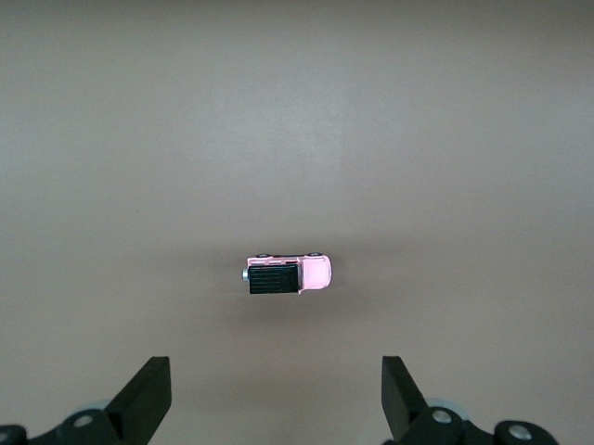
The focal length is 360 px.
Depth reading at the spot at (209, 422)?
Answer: 23.7 in
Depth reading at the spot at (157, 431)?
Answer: 23.6 in
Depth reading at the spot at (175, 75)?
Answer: 20.7 in
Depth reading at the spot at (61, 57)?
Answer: 20.5 in
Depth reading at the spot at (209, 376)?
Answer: 23.2 in
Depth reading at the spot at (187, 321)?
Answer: 22.7 in
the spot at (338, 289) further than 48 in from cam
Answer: No
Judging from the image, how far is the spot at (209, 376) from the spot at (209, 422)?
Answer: 3.2 in
